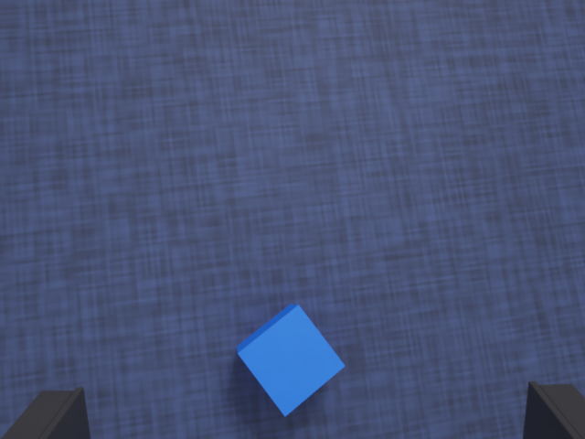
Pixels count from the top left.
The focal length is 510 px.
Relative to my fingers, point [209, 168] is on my left.
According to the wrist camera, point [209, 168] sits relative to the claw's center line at 1.2 inches up.
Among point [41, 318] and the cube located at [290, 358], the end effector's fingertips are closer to the cube located at [290, 358].
